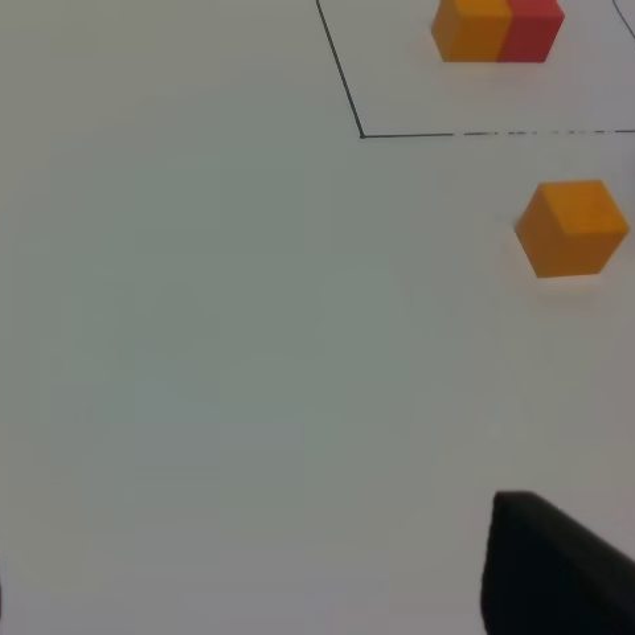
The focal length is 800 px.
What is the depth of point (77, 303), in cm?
36.3
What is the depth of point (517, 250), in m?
0.399
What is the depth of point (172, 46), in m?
0.509
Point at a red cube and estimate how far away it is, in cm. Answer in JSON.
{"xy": [541, 25], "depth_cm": 48.6}
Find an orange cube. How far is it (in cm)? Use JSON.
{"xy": [570, 230], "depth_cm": 36.9}
